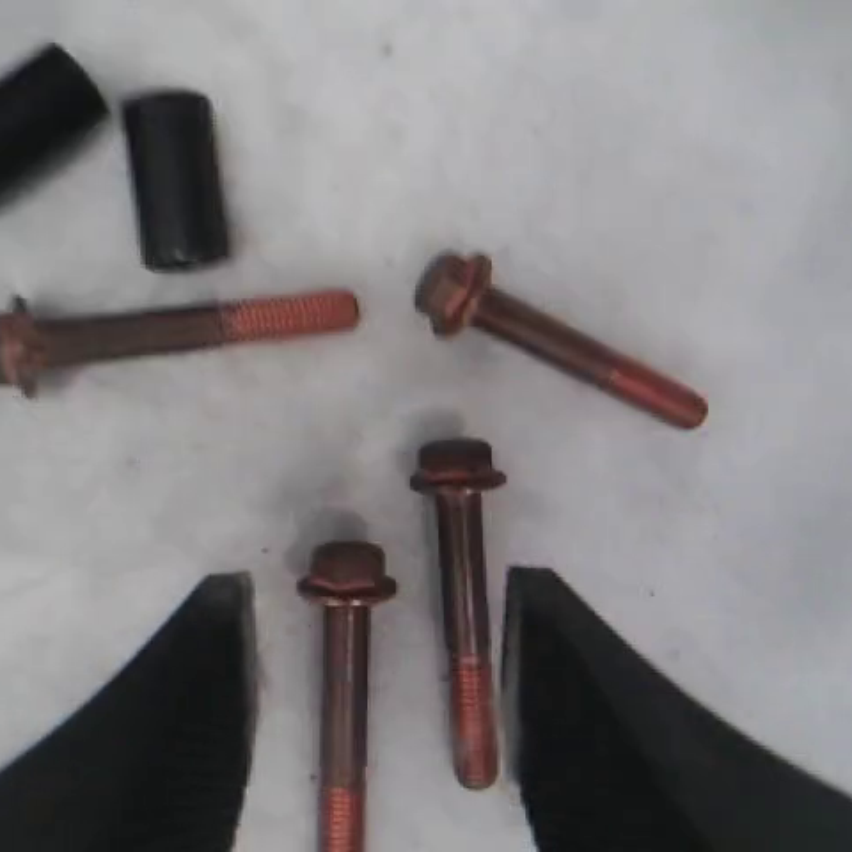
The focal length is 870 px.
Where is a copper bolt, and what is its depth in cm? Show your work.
Location: (457, 469)
Edge pixels: (458, 439), (458, 780)
Span in pixels = 780 - 439 = 341 px
Physical span ~ 7.3 cm
Depth = focal length * physical span / span in pixels = 870 * 7.3 / 341 = 18.6 cm
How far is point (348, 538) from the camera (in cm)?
18.4
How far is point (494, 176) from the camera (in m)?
0.195
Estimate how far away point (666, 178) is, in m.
0.206
